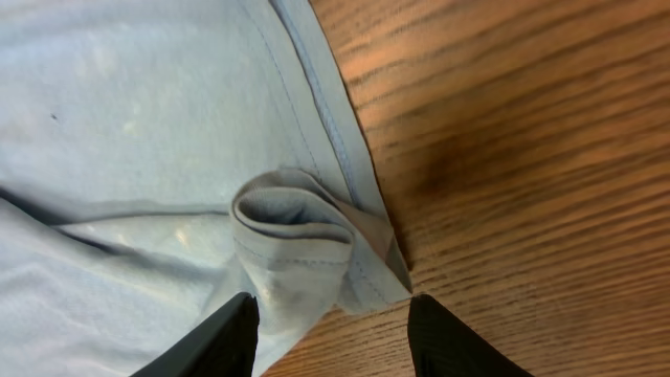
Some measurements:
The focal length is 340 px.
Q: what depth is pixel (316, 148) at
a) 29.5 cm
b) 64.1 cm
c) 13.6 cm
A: c)
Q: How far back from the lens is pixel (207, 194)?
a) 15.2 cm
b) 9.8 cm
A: a)
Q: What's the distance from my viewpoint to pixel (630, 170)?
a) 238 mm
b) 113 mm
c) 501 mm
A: b)
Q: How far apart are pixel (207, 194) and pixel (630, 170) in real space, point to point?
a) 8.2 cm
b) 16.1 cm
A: b)
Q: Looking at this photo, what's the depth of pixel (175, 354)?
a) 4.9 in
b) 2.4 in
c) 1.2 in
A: b)
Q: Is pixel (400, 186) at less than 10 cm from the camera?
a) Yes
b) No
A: b)
